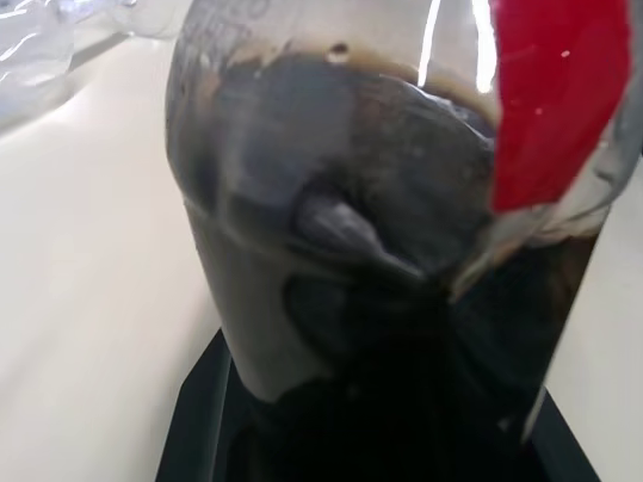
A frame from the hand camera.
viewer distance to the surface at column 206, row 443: 60 millimetres
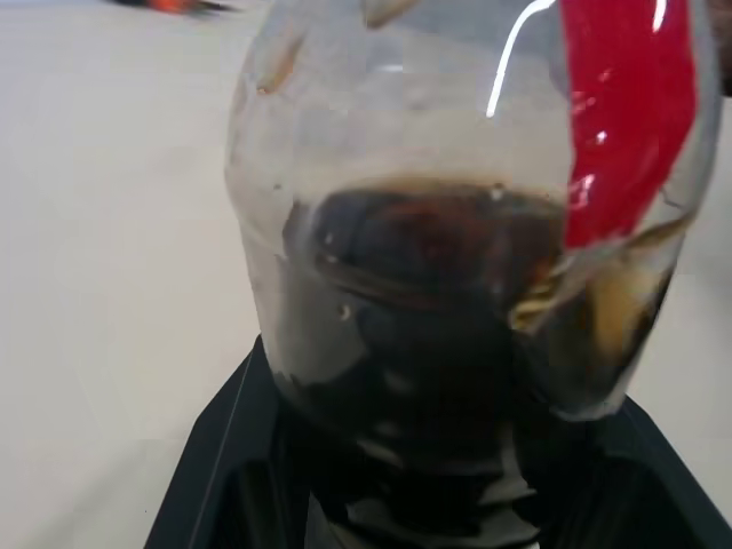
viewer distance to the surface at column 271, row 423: 66 millimetres
